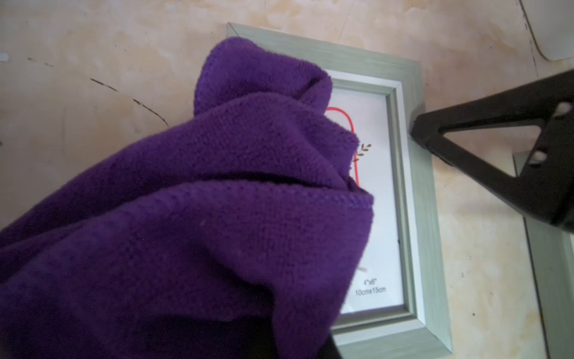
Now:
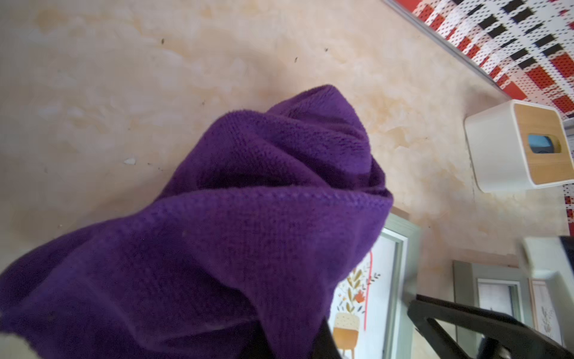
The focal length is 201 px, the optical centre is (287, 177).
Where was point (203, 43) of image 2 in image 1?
out of view
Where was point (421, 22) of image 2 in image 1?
out of view
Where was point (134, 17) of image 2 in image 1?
out of view
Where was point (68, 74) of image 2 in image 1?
out of view
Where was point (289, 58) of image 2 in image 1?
out of view
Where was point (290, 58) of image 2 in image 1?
out of view
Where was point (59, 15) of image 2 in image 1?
out of view
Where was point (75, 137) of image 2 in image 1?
out of view
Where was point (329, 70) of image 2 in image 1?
out of view
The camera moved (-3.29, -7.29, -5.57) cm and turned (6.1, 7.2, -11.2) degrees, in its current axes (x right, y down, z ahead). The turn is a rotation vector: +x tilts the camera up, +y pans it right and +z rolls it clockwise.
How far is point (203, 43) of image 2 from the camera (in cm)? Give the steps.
Same point in image 1: out of view, so can't triangulate
Depth ≈ 18.2 cm
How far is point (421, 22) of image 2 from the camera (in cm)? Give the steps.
Same point in image 1: out of view, so can't triangulate
Depth ≈ 33.8 cm
